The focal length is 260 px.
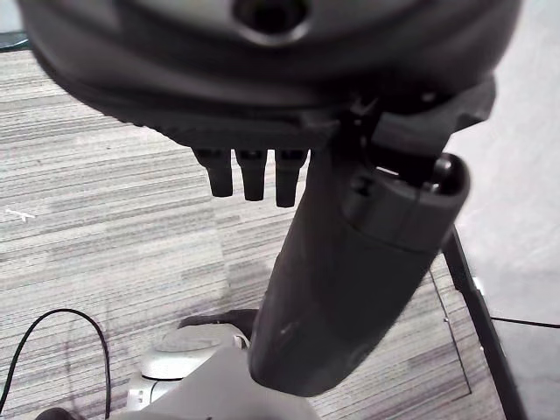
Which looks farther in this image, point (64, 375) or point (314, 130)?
point (64, 375)

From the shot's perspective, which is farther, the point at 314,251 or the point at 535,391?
the point at 535,391

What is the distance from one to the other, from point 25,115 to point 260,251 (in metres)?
0.623

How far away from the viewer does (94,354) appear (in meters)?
0.502

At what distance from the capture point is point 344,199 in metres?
0.064

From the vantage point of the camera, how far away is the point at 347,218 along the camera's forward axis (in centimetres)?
6.5

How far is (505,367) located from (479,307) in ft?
0.459

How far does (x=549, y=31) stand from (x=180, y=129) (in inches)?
25.13

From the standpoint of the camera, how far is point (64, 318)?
1.672 feet

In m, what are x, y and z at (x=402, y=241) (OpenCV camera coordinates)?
(0.029, 0.005, 0.063)

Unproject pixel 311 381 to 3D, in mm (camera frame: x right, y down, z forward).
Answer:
(12, 62, 102)

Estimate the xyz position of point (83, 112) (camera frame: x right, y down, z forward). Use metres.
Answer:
(-0.466, -0.251, 0.618)

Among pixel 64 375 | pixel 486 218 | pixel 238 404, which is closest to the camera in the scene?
pixel 238 404

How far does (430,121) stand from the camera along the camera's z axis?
5.6cm

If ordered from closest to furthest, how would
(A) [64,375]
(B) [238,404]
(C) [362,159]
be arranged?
(C) [362,159], (B) [238,404], (A) [64,375]

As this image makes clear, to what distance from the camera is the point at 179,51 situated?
48mm

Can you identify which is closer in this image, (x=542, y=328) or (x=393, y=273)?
(x=393, y=273)

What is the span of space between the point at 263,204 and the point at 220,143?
1.800 feet

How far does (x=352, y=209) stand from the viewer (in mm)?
64

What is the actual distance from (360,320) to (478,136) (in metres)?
0.664

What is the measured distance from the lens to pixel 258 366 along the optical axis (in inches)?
4.33

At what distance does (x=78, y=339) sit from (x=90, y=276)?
119 mm

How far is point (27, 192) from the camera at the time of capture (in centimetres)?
55.6
